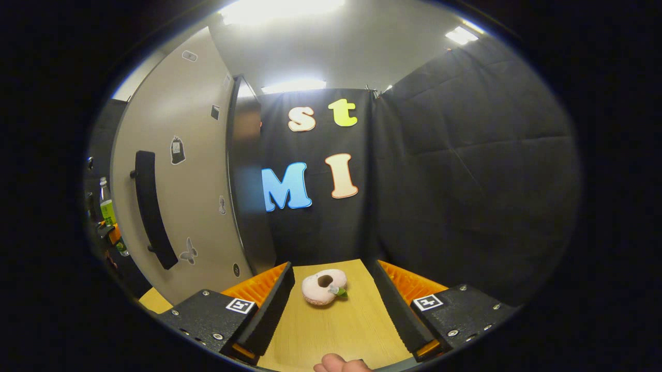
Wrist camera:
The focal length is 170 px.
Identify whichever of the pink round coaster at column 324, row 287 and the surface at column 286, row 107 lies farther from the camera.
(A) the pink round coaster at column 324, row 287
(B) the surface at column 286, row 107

(B) the surface at column 286, row 107

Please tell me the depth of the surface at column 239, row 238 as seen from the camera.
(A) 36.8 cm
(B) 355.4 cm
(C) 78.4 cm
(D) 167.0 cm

(A) 36.8 cm

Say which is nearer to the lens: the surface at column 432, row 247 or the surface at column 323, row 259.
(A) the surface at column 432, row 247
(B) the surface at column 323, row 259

(A) the surface at column 432, row 247

